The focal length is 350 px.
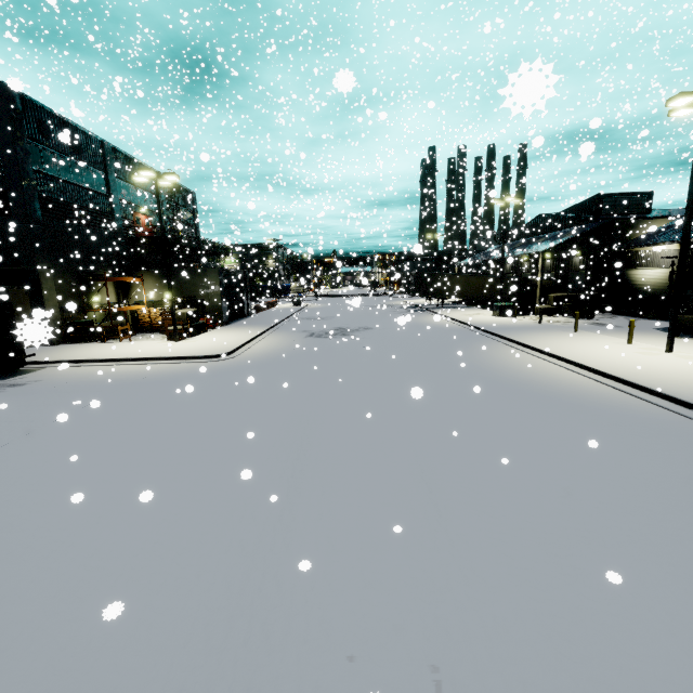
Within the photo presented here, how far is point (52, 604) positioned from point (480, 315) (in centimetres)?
3164

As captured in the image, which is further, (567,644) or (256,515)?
(256,515)

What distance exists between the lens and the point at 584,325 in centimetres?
2436

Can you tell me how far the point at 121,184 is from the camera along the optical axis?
29672 mm

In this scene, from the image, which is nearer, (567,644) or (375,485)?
(567,644)

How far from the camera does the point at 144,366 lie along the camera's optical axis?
16.7 meters

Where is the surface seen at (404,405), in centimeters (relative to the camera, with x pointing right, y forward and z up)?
(175, 1044, -178)

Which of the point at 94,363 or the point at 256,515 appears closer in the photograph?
the point at 256,515

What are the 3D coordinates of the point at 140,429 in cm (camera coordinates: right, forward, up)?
(-555, 932, -223)

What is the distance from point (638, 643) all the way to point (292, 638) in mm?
3558

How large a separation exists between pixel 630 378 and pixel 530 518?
8.90 meters

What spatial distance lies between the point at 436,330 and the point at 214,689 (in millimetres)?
23348

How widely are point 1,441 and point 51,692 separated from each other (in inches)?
325

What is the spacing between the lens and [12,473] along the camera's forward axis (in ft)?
23.8

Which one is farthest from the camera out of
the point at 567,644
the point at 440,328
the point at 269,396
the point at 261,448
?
the point at 440,328

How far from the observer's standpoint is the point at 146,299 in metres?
29.5

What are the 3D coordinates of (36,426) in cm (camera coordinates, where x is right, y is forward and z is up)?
(-876, 979, -225)

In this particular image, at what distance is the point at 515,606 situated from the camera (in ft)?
13.0

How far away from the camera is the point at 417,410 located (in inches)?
392

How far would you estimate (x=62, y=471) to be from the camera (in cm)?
729

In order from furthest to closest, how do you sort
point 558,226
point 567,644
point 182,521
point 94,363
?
point 558,226
point 94,363
point 182,521
point 567,644

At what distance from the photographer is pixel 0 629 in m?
3.91

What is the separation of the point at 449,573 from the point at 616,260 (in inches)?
1386
